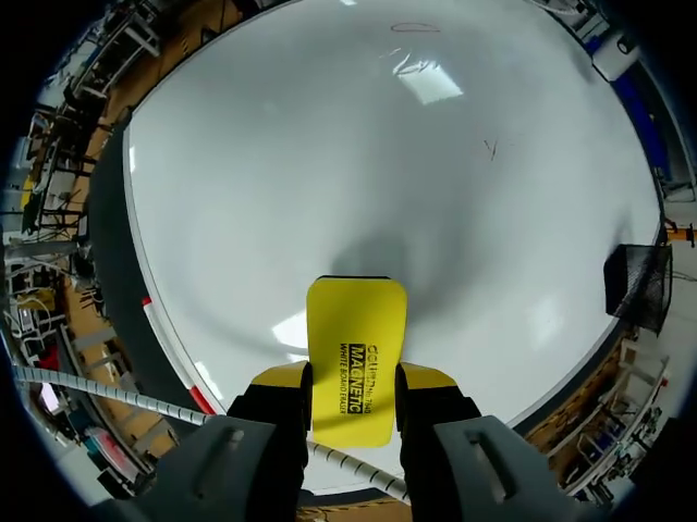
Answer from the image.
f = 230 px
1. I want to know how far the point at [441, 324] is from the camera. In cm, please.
15.7 cm
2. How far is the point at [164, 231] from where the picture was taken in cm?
16.1 cm
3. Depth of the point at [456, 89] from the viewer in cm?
14.1 cm
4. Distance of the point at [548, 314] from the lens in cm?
15.2 cm
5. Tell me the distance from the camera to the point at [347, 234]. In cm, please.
15.5 cm
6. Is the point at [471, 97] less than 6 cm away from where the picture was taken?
no
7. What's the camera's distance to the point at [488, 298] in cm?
15.4 cm
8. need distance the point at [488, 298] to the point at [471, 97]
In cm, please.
17.3 cm
